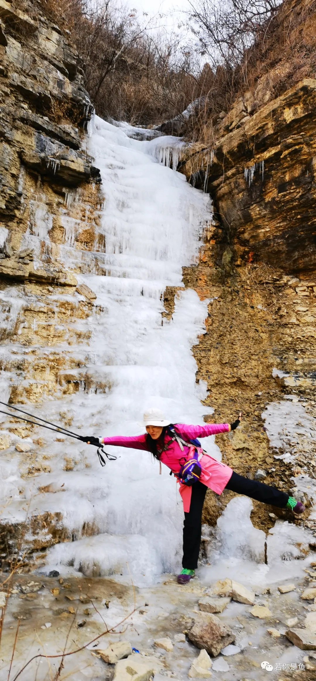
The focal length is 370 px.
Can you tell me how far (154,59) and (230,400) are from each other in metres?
11.6

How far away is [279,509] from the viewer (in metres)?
3.70

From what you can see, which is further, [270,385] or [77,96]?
[77,96]

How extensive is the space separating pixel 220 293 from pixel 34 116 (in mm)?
4238

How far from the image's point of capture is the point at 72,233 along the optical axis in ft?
20.5

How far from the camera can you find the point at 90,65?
980 centimetres

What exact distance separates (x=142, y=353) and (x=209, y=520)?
2663 millimetres

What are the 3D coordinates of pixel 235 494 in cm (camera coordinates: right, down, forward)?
(83, 165, 398)

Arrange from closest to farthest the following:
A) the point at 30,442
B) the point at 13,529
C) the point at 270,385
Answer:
the point at 13,529
the point at 30,442
the point at 270,385

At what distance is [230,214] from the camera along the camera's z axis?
6797 millimetres

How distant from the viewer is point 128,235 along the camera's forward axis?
21.8 feet

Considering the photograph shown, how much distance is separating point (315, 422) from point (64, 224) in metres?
4.87

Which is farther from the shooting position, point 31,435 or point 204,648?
point 31,435

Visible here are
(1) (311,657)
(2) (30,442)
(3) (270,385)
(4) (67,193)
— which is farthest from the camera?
(4) (67,193)

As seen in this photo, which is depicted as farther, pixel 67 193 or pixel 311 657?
pixel 67 193

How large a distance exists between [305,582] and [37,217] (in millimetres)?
5790

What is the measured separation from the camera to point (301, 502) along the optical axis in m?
3.53

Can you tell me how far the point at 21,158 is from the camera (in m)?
5.82

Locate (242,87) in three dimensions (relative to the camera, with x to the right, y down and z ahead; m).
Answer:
(1.59, -4.78, 7.02)

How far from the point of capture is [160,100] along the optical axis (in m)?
10.4

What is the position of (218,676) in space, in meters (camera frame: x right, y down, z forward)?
(0.28, 1.55, 1.71)

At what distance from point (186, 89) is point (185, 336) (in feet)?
22.0

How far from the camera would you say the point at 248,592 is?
8.16 feet
